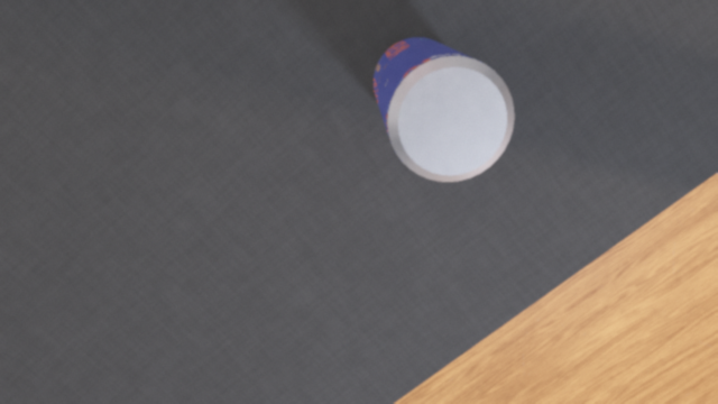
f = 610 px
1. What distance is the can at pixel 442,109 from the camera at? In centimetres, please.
24.9 centimetres
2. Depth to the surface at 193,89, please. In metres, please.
0.376 metres
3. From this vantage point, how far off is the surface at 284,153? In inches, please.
15.4 inches
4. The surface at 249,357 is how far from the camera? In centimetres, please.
43.7 centimetres
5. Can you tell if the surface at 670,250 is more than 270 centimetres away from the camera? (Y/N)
N
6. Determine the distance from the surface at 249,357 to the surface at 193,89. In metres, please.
0.192 metres
